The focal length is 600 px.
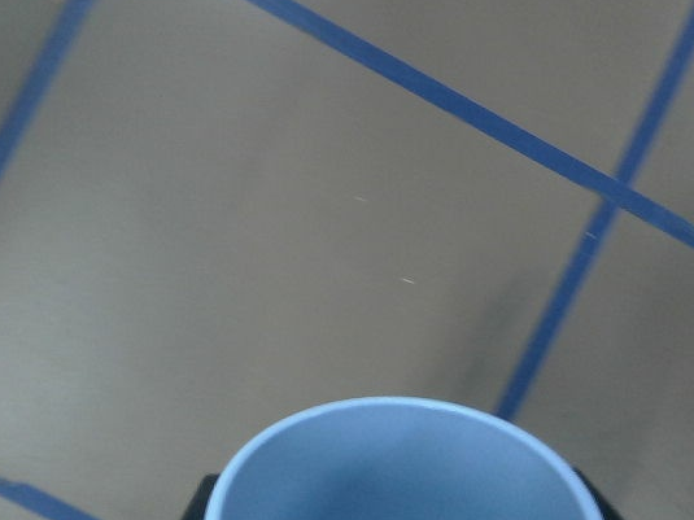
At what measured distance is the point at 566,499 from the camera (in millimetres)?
136

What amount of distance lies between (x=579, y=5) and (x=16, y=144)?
25.4 cm

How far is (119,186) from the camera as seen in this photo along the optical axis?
0.257 metres

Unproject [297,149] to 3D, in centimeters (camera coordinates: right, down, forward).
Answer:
(-2.1, -4.8, 26.3)

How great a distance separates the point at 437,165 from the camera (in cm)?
26.9

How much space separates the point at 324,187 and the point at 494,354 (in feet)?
0.348

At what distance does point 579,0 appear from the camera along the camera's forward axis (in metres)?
0.276

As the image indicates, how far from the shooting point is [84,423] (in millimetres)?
253

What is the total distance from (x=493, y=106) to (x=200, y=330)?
6.40 inches

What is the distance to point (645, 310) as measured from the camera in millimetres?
275

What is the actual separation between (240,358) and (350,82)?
130 mm

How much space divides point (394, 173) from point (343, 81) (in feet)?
0.151

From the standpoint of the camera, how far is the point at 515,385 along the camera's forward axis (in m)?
0.270

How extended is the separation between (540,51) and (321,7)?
100mm

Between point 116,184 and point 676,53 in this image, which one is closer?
point 116,184

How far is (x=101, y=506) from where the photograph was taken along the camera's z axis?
0.253 m

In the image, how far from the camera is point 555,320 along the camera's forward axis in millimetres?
272

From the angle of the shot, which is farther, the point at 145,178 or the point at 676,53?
the point at 676,53

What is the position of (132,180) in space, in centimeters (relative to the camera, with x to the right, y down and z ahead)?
(-9.1, -3.4, 25.7)

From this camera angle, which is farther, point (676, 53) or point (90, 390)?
point (676, 53)

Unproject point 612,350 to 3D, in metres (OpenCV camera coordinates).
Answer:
(0.121, 0.041, 0.274)
